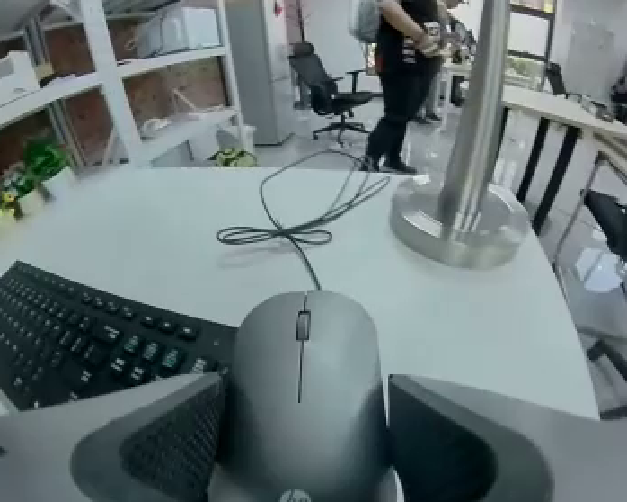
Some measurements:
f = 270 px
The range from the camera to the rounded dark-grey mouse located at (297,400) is 8 cm.
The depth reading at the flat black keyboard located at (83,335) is 18 cm.
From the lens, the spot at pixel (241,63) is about 235 cm away.
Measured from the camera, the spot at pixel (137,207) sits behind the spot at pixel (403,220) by 11 cm.
